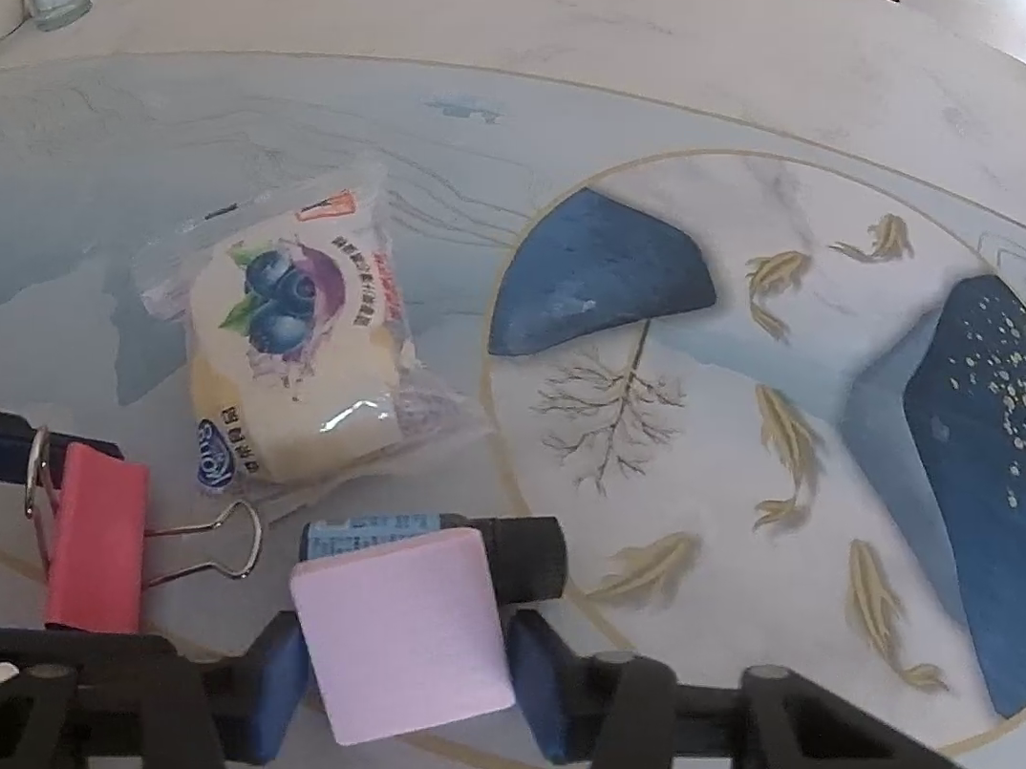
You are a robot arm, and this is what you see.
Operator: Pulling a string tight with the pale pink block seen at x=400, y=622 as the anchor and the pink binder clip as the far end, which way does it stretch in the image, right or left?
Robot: left
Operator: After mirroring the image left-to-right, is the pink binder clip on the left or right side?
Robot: right
